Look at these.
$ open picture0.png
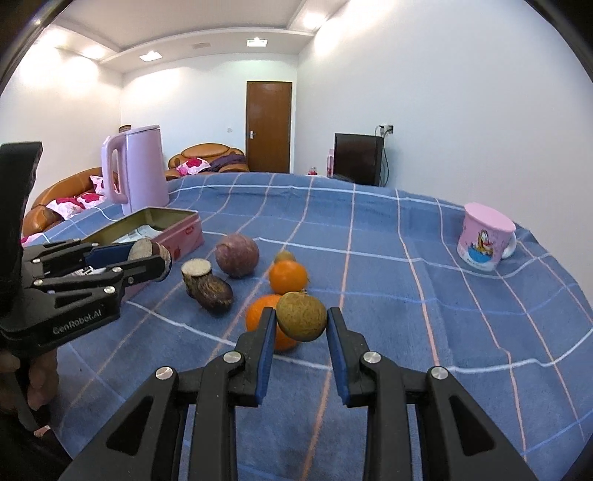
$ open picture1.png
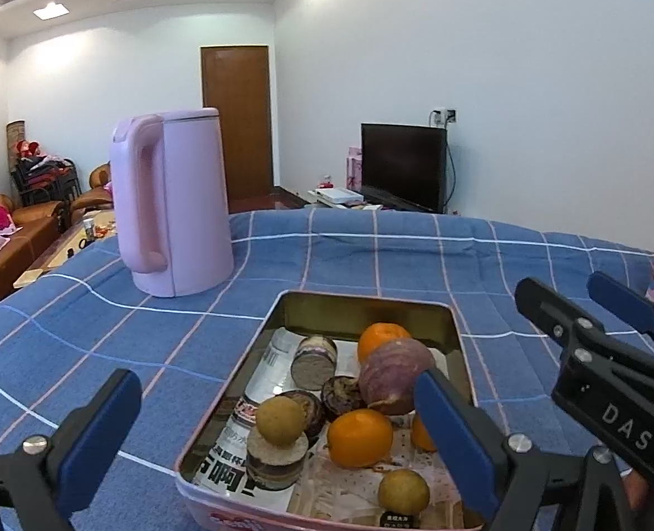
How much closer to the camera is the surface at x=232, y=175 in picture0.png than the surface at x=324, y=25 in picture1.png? 80.3 inches.
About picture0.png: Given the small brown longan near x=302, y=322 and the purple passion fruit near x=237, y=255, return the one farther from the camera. The purple passion fruit.
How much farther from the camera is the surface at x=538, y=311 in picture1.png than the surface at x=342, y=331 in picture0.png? 1.5 inches.
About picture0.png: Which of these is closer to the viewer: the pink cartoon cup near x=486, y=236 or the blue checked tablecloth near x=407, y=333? The blue checked tablecloth.
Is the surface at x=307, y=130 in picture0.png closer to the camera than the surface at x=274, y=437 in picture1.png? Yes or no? No.
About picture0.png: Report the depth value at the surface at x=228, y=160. 130.2 inches.
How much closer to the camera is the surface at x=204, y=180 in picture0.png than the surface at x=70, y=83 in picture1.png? 89.0 inches.
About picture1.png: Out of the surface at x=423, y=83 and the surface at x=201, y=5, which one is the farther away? The surface at x=201, y=5.
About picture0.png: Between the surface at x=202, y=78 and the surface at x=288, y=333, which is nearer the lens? The surface at x=288, y=333.
